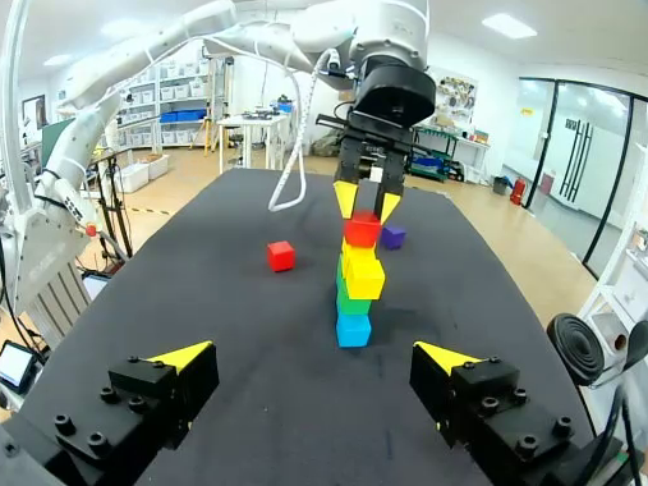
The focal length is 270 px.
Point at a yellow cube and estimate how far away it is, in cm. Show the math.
Location: (364, 279)
Edges: (365, 258), (365, 298)
Apparent span = 298 − 258 = 40 px
Real span ≈ 3.9 cm
Distance = focal length × real span ÷ apparent span = 270 × 3.9 ÷ 40 = 26.3 cm
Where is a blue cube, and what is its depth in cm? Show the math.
Location: (354, 328)
Edges: (336, 330), (370, 330)
Apparent span = 370 − 336 = 34 px
Real span ≈ 3.5 cm
Distance = focal length × real span ÷ apparent span = 270 × 3.5 ÷ 34 = 27.8 cm
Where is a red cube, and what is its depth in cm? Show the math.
Location: (362, 229)
Edges: (344, 229), (380, 229)
Apparent span = 380 − 344 = 36 px
Real span ≈ 3.7 cm
Distance = focal length × real span ÷ apparent span = 270 × 3.7 ÷ 36 = 27.8 cm
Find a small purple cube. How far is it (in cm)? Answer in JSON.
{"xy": [394, 235], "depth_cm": 45.9}
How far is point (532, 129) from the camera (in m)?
3.283
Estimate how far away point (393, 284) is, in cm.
38.6
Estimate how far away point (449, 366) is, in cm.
7.5
